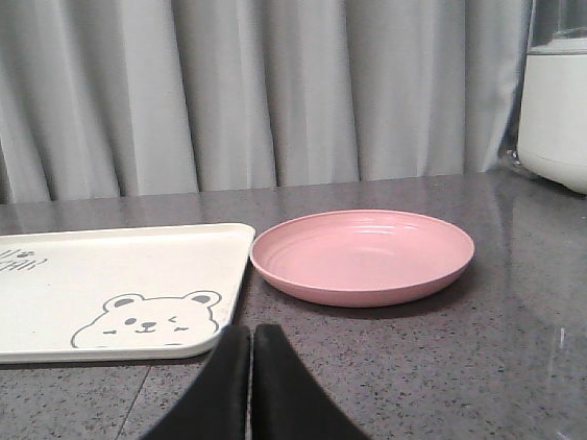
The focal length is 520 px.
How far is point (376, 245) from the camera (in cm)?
51.9
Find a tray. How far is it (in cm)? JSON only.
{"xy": [139, 292], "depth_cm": 47.6}
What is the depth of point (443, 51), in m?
0.735
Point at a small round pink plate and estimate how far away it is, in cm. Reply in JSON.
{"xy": [344, 258], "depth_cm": 50.3}
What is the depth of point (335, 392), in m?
0.320
